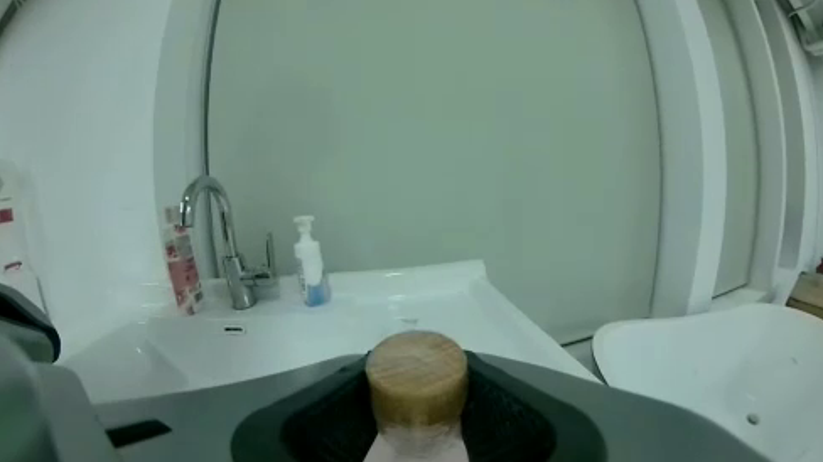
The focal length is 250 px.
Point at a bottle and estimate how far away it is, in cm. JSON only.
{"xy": [307, 252], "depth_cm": 44.6}
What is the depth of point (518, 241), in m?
0.708
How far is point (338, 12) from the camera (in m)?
0.582
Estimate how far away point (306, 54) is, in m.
0.594
